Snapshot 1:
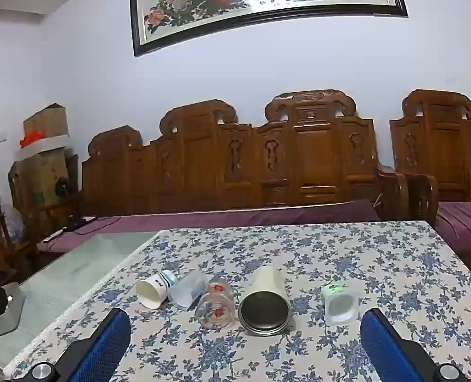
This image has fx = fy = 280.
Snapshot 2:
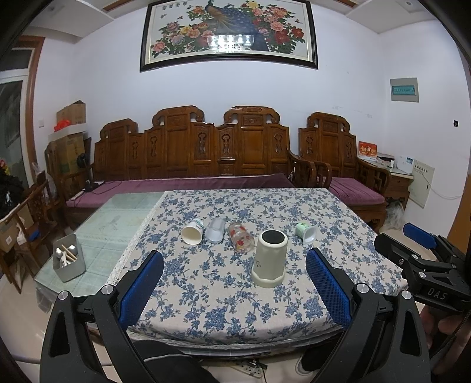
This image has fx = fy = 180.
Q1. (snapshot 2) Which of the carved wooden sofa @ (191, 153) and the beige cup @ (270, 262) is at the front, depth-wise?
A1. The beige cup.

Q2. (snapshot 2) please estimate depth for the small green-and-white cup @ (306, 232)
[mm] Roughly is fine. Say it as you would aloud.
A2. Five hundred seventy-two millimetres.

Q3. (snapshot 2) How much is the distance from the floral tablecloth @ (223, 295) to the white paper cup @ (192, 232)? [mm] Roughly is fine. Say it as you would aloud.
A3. Two hundred forty-three millimetres.

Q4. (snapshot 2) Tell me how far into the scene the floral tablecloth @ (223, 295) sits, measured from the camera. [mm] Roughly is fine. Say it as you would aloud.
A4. Four hundred six millimetres.

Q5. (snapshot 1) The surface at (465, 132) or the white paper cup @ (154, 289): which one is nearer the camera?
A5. The white paper cup @ (154, 289).

